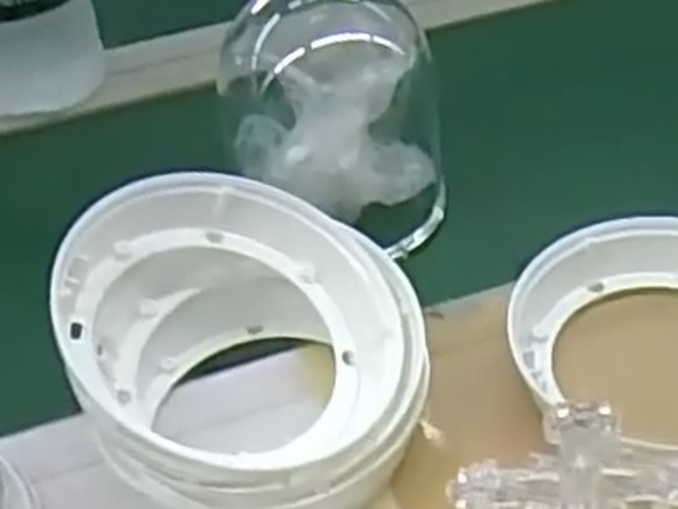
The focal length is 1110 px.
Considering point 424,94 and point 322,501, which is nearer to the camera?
point 322,501

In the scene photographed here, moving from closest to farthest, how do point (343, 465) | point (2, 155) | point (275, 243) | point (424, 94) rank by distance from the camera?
point (343, 465) < point (275, 243) < point (424, 94) < point (2, 155)

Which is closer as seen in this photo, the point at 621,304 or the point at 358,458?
the point at 358,458

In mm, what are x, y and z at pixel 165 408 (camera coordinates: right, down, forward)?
(-86, 76, 557)

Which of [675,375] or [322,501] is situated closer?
[322,501]

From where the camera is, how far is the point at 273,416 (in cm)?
55.9

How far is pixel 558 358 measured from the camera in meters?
0.56

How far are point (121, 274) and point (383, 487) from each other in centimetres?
15.7

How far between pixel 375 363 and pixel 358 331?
2.1 centimetres

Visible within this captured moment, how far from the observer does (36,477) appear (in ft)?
1.78

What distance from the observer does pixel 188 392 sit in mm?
567

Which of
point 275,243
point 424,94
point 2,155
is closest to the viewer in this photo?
point 275,243

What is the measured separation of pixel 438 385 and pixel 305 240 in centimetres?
10.4

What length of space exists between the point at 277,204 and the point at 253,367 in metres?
0.09

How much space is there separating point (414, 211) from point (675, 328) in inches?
6.73

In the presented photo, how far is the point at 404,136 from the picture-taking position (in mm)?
645

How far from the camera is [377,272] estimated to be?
20.92 inches

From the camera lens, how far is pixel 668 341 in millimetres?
565

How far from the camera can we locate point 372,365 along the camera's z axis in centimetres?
52.6

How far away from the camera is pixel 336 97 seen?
2.024 ft

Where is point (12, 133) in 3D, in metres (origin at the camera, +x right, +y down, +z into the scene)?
(-0.226, -0.084, 0.773)

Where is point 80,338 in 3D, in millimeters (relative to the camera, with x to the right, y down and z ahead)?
(-116, 38, 501)

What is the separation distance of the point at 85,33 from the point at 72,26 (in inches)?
0.43
